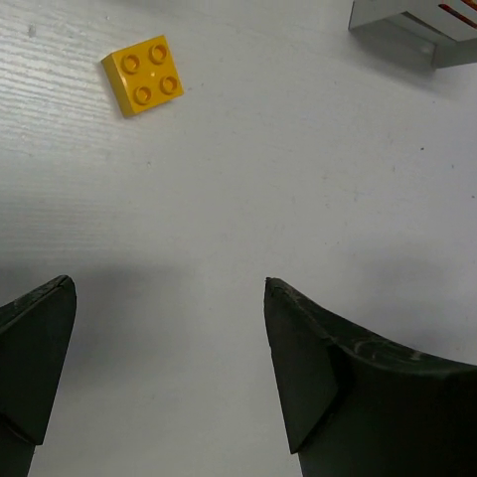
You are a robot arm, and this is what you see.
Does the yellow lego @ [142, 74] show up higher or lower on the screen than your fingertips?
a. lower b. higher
b
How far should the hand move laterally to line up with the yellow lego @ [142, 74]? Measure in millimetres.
Left by 16 mm.
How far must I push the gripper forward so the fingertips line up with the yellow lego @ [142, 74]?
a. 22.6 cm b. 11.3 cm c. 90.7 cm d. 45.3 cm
b
